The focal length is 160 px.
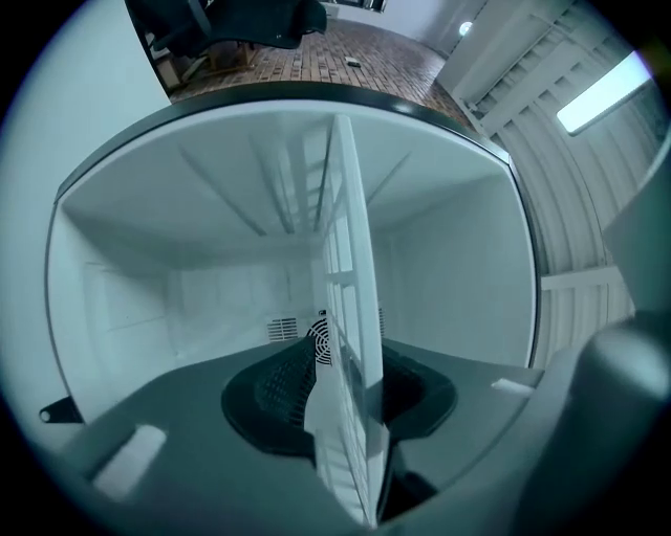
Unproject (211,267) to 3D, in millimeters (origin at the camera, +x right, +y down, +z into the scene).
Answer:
(-198, 6, 210)

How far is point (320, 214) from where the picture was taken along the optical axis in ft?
0.524

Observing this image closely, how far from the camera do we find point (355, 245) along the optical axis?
64 mm

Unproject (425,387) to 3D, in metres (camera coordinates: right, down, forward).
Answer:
(0.033, 0.046, 0.045)

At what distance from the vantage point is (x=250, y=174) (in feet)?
0.331

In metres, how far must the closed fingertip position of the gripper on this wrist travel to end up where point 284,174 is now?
0.130

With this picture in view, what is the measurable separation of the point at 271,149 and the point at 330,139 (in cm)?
3.9

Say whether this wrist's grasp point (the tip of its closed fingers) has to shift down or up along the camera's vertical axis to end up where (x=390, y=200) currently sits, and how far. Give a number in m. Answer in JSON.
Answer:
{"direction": "up", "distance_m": 0.116}

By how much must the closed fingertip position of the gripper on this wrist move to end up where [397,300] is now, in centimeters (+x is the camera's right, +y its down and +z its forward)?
(9.5, 1.0, 14.4)

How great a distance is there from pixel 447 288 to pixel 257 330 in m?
0.267

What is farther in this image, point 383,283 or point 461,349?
point 383,283

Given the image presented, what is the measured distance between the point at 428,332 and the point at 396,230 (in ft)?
0.525

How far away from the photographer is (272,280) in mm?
228

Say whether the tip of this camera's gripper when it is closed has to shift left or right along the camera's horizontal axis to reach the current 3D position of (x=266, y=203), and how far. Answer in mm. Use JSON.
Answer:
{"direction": "left", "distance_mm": 72}

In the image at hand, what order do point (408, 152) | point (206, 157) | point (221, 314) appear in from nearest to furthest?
point (206, 157), point (408, 152), point (221, 314)

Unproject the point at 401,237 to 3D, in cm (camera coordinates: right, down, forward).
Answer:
(10.0, -4.2, 23.7)

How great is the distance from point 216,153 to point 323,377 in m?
0.299

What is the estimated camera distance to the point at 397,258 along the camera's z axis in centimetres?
24.9

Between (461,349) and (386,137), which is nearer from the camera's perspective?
(386,137)

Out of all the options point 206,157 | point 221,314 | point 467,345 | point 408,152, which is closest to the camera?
point 206,157

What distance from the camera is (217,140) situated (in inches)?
2.57

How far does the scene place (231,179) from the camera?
0.101 meters

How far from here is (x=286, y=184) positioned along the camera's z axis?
0.116m

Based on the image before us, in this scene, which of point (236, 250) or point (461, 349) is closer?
point (461, 349)

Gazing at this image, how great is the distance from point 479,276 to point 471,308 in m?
0.035

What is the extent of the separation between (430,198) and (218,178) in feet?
0.627

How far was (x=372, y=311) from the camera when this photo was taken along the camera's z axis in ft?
0.205
